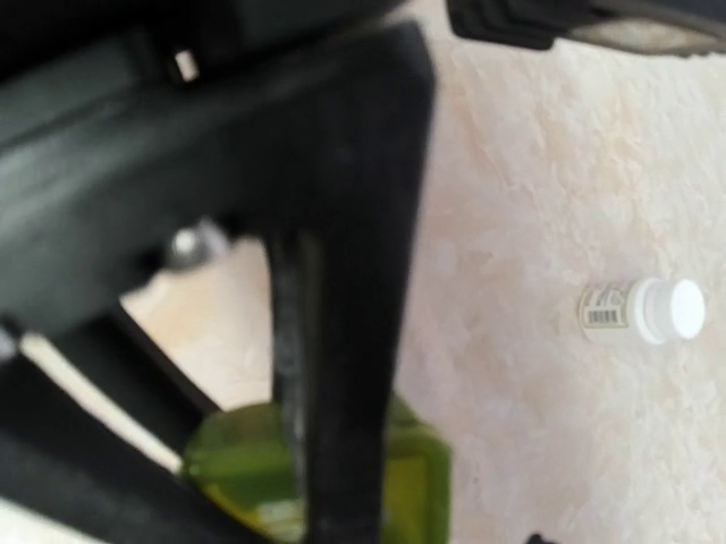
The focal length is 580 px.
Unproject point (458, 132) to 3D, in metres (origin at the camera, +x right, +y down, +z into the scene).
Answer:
(0.050, -0.069, 0.277)

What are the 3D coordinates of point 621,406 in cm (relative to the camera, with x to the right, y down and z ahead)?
(14.8, 7.5, 30.4)

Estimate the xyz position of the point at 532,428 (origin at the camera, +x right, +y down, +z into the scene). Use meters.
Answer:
(0.087, 0.078, 0.277)

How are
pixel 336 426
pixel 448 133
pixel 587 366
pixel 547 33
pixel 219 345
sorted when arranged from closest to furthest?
1. pixel 336 426
2. pixel 547 33
3. pixel 219 345
4. pixel 448 133
5. pixel 587 366

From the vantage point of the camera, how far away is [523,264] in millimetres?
284

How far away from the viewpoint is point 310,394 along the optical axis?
0.06 meters

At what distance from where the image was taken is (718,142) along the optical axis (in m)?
0.37

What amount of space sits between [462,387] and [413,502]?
185 millimetres

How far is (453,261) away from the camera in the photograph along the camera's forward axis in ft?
0.88

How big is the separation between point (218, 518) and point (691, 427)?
0.35 m

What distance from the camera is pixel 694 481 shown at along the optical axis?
32.6cm

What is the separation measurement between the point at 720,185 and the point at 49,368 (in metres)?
0.42

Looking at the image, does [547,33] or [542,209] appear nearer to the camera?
[547,33]

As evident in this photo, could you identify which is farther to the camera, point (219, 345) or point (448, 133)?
point (448, 133)

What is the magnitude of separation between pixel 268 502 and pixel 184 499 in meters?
0.01

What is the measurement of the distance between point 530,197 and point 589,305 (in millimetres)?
64

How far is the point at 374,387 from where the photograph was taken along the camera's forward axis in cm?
6.2

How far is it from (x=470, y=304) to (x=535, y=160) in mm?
89

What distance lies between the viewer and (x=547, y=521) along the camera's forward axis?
0.28m

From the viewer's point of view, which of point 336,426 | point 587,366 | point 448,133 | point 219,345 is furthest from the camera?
point 587,366

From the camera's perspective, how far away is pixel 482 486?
0.26m

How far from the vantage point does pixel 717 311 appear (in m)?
0.35

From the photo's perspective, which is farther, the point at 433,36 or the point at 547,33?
the point at 433,36
